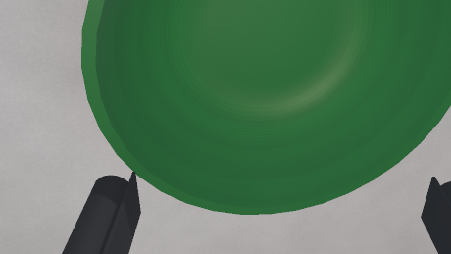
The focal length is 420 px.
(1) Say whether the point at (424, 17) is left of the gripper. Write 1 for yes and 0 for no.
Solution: 0
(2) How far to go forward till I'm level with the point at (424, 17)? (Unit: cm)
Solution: 3.4 cm more.
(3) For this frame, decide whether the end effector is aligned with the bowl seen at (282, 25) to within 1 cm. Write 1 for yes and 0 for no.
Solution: 0
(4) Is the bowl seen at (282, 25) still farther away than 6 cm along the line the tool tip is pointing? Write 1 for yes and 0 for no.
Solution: 0
